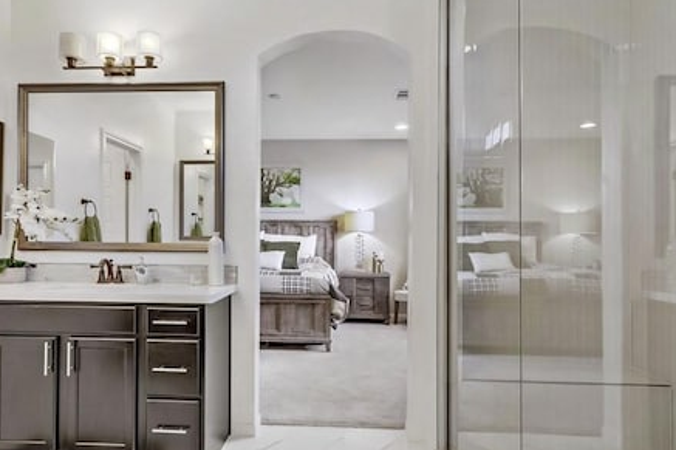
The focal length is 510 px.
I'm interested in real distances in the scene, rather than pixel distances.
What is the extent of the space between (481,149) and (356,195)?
17.7ft

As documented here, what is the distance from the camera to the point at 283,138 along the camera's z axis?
737 cm

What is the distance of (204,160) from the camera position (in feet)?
9.98

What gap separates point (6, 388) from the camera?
2347 mm

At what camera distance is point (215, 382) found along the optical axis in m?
2.61

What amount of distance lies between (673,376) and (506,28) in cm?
136

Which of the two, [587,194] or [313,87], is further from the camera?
[313,87]

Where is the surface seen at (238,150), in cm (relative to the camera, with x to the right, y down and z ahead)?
(-60, -44, 304)

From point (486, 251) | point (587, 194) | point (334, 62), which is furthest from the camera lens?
point (334, 62)

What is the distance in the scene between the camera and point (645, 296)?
3.44 ft

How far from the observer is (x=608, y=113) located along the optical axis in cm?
119

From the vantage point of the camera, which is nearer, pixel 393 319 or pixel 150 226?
pixel 150 226

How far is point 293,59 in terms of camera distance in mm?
4500

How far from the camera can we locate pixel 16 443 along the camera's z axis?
2.34m

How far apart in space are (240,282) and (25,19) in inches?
82.7

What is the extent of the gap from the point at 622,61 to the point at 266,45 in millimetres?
2315

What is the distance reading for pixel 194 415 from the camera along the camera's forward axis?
7.74ft

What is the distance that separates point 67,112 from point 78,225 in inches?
27.7

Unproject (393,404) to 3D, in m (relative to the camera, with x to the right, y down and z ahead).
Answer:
(0.39, 1.26, 3.54)

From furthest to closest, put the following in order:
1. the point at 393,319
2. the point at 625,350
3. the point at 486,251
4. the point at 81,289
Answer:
the point at 393,319 > the point at 81,289 > the point at 486,251 > the point at 625,350

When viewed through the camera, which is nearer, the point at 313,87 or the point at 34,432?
the point at 34,432

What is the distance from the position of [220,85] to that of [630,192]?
2.47m

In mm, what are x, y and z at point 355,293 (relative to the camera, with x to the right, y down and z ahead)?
(224, 945, 6989)
